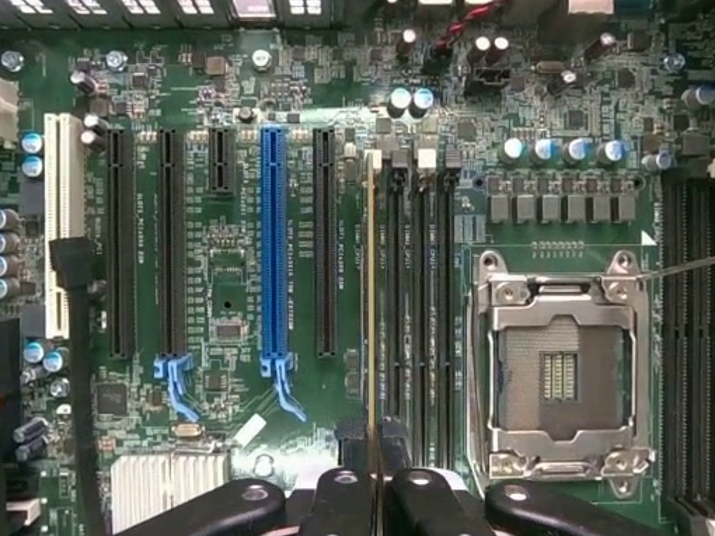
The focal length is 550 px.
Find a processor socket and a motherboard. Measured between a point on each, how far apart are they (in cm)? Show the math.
Processor socket: pixel (564, 341), depth ≈ 22.4 cm
Motherboard: pixel (443, 230), depth ≈ 22.4 cm
Difference across the image ≈ 6.7 cm
Depth difference = 22.4 - 22.4 = 0.0 cm
Total distance = √(difference across the image² + depth difference²) = √(6.7² + 0.0²) = 6.7 cm
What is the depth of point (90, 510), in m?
0.217
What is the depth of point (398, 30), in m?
0.225
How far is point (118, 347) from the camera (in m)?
0.217
